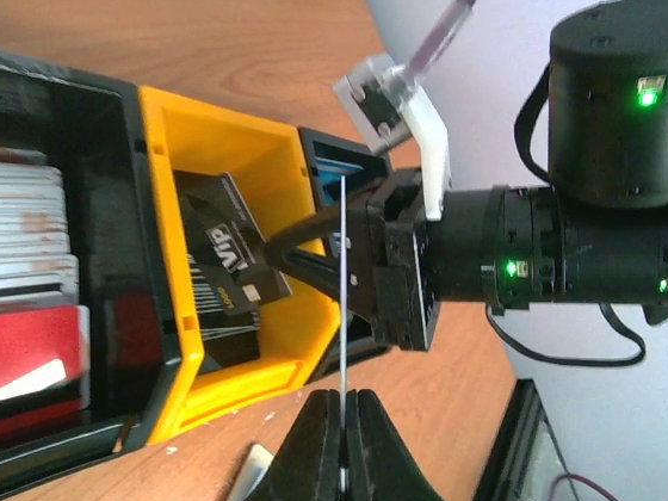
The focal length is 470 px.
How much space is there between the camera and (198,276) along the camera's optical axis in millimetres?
302

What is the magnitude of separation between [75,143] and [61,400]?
0.133 meters

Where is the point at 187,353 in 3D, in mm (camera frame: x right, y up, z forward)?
(-68, -48, 216)

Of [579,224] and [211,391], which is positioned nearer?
[579,224]

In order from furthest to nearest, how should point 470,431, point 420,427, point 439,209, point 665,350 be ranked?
1. point 665,350
2. point 470,431
3. point 420,427
4. point 439,209

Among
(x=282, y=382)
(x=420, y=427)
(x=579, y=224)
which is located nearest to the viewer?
(x=579, y=224)

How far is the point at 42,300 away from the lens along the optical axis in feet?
0.743

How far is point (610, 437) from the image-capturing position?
2.461 ft

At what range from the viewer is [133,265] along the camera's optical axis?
224mm

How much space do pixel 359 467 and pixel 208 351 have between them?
251 millimetres

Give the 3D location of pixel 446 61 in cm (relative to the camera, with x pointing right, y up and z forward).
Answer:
(16.7, 27.9, 68.5)

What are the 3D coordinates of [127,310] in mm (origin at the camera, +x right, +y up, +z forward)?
(-102, -30, 230)

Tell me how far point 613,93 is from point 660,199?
0.045 metres

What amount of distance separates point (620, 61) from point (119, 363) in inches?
9.75

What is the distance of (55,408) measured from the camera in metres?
0.224

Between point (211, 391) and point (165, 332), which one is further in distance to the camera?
point (211, 391)

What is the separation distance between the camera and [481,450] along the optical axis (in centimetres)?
58.9

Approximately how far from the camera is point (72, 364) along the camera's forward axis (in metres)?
0.229

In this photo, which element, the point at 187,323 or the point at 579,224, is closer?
the point at 579,224

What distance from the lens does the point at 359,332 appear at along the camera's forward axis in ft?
1.276

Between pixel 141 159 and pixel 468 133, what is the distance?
1.892 ft

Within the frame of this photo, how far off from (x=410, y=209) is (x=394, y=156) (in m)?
0.410

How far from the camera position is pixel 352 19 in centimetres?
61.4
